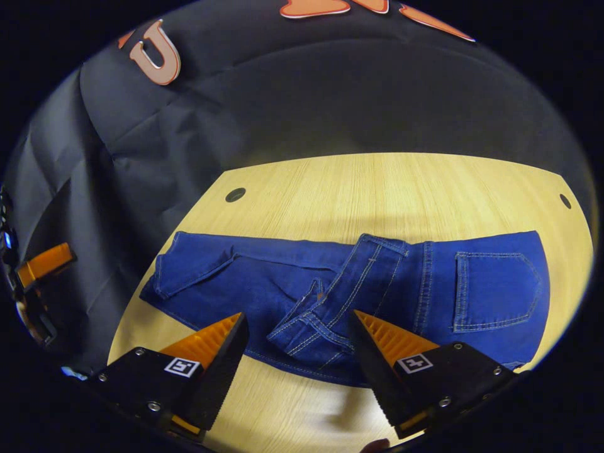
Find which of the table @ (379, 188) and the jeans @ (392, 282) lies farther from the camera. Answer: The table
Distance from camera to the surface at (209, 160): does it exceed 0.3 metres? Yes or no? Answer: Yes
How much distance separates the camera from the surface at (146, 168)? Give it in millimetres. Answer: 479 millimetres
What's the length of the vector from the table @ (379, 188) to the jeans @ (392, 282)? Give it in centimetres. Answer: 21.7 centimetres
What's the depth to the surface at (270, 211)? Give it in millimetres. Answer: 386 millimetres
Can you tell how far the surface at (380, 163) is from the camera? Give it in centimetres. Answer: 40.2 centimetres
